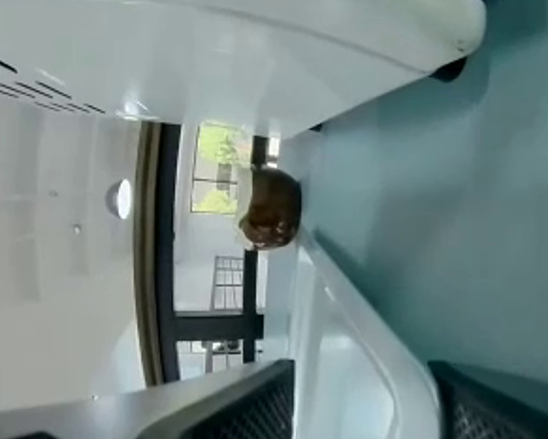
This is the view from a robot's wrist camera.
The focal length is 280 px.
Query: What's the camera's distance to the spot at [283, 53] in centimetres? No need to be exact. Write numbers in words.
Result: nine centimetres
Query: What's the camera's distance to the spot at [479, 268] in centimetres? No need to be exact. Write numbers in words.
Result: eight centimetres
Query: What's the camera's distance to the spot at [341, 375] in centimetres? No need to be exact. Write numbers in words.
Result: fifteen centimetres
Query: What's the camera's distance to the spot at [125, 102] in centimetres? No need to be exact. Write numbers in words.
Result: seventeen centimetres
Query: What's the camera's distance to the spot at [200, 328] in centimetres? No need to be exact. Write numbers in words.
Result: sixty-two centimetres
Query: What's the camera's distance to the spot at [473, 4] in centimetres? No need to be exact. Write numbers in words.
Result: five centimetres
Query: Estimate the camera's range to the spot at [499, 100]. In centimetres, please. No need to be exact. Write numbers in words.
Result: seven centimetres
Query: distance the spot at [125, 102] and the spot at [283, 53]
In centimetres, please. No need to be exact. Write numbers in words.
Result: thirteen centimetres
